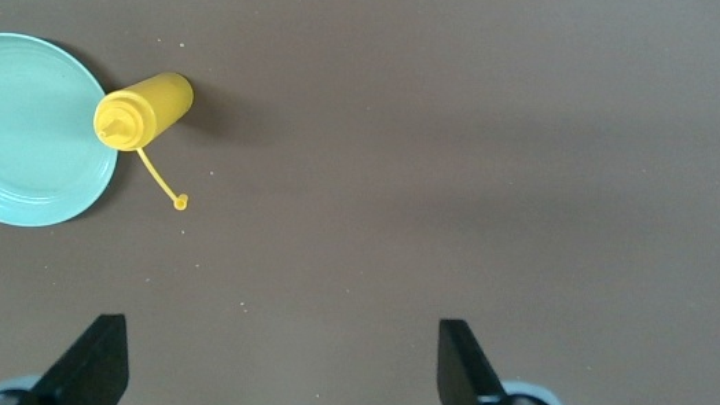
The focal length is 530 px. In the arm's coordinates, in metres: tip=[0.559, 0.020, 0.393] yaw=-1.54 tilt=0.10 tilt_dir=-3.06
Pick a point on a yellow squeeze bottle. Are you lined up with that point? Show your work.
Yellow squeeze bottle: at (136, 113)
Where the gripper would land: (306, 112)
Offset right in the picture ≈ -0.123 m
Offset up in the picture ≈ 0.027 m
Picture right, in the arm's axes = (cos(yaw), sin(yaw)) = (cos(-1.54), sin(-1.54)) = (0.031, -1.000)
Picture up, in the arm's axes = (-sin(yaw), cos(yaw)) = (1.000, 0.031)
Move = offset right × picture right + offset up × picture up = -0.123 × (0.031, -1.000) + 0.027 × (1.000, 0.031) = (0.023, 0.124) m
New position = tip + move = (0.559, 0.020) + (0.023, 0.124) = (0.582, 0.144) m
Length of the move = √(0.023² + 0.124²) = 0.126 m
Lined up (within 0.02 m)? 0.126 ≥ 0.02, so no
